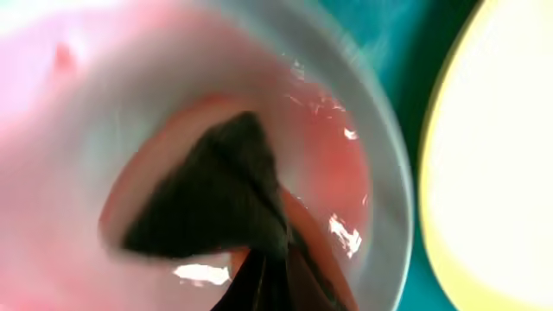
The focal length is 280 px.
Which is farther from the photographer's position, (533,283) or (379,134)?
(533,283)

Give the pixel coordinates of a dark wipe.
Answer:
(212, 194)

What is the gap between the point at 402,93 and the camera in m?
0.106

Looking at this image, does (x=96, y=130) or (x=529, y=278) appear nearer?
(x=96, y=130)

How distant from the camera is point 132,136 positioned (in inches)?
4.15

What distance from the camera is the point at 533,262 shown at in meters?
0.122

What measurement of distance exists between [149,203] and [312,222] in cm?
6.4

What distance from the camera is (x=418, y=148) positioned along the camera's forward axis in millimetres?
109

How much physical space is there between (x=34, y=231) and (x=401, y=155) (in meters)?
0.141

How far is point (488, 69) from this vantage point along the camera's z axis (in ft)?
0.343

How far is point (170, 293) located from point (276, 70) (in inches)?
3.80

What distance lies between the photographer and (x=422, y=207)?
11.2 cm

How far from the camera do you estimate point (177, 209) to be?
0.355 feet

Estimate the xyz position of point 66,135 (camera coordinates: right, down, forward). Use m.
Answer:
(-0.076, -0.007, 0.102)

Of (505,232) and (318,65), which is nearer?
(318,65)

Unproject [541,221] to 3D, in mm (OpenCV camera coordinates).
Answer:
(114, 29, 118)

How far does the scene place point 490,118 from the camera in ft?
0.356

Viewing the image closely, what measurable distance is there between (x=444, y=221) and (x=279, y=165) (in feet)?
0.242
